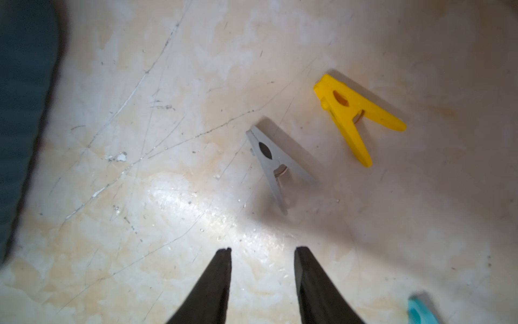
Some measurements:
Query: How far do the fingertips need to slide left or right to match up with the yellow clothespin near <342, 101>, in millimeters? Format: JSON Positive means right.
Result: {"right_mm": 44}
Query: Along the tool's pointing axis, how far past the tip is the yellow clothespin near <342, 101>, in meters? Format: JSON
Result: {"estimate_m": 0.050}
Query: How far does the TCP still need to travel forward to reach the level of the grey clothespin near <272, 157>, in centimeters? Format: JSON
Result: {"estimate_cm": 4.5}
